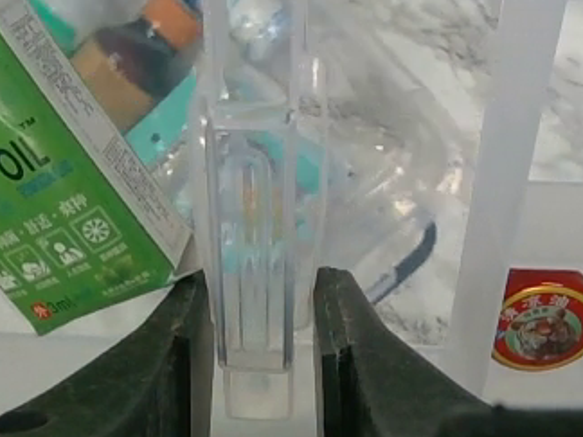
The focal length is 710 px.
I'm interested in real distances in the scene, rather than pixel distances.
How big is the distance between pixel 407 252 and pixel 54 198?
275 millimetres

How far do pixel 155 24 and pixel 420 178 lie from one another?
15.4 centimetres

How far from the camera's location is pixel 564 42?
1.165 feet

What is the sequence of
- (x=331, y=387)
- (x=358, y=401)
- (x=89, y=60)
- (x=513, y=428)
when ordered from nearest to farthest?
(x=513, y=428) < (x=358, y=401) < (x=331, y=387) < (x=89, y=60)

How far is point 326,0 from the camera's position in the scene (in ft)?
1.173

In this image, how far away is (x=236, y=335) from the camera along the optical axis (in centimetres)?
13.4

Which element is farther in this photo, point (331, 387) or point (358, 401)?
point (331, 387)

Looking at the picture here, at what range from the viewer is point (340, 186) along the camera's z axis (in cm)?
36.9

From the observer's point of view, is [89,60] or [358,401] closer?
[358,401]

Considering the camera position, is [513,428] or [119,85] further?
[119,85]

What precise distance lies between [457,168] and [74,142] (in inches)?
11.05

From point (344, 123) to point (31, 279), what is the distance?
0.843 ft

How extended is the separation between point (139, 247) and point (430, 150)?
0.265 meters

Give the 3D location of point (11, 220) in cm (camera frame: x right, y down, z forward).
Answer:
(-4.8, 0.0, 12.1)

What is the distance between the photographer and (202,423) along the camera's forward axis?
12.0cm

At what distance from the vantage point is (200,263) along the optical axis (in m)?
0.132

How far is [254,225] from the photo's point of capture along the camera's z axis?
126 mm

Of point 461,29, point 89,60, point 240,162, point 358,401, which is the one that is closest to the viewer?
point 358,401

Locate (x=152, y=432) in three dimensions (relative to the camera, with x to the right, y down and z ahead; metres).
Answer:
(-0.015, 0.023, 0.078)

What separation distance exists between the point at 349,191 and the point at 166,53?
116 millimetres

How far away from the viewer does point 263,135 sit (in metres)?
0.122

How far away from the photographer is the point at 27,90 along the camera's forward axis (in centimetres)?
11.0

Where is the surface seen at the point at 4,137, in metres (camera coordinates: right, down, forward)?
(-0.046, -0.013, 0.113)
